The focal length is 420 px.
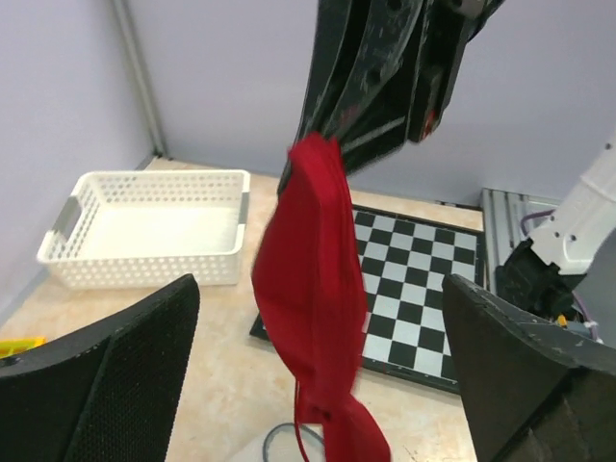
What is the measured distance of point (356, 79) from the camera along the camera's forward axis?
19.2 cm

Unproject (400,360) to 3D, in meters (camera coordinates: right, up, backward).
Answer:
(0.126, -0.175, -0.559)

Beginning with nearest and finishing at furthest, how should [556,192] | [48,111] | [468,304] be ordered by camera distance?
[468,304], [48,111], [556,192]

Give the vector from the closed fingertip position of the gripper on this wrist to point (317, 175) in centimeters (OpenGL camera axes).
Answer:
(0.0, 4.5, -4.1)

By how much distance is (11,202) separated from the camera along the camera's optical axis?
2.114 ft

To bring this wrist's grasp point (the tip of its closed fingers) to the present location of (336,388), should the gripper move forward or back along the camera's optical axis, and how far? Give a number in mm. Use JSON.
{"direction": "forward", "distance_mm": 70}

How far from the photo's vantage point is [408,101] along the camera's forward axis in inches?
8.36

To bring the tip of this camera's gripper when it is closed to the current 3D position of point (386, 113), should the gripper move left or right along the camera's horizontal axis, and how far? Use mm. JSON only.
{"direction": "right", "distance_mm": 38}

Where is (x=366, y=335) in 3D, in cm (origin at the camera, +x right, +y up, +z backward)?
(8.1, -14.5, -57.5)

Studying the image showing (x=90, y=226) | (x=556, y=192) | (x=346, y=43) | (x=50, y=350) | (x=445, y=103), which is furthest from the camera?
(x=556, y=192)

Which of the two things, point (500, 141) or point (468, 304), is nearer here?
point (468, 304)

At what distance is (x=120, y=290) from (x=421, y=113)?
0.599 metres

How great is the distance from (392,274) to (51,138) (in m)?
0.606

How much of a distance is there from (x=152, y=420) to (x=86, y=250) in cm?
69.7

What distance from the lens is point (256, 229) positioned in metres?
0.771

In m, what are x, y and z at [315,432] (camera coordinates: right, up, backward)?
(0.009, -0.248, -0.508)

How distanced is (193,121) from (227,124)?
0.080 m

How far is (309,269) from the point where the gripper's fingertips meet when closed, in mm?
52

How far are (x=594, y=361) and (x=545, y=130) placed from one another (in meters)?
0.794

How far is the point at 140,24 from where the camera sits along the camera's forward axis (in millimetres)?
798

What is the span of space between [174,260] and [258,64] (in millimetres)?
414

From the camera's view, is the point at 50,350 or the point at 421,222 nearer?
the point at 50,350

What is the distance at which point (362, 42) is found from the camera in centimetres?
18.4

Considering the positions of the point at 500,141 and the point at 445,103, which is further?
the point at 500,141

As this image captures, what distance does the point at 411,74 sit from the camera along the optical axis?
0.651 feet

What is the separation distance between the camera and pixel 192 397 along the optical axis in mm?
545

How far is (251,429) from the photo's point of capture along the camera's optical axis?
1.694 feet
